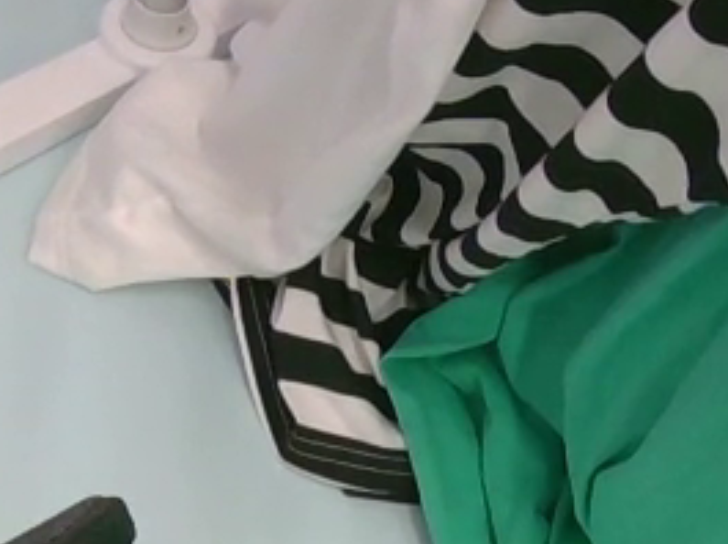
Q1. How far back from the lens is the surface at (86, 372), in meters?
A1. 0.454

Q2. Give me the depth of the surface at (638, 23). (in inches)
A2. 11.2

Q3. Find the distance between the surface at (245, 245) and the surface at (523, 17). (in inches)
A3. 7.2

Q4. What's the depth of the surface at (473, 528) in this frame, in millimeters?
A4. 428

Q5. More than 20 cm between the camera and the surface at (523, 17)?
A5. Yes.

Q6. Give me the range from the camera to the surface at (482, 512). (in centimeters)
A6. 43.2

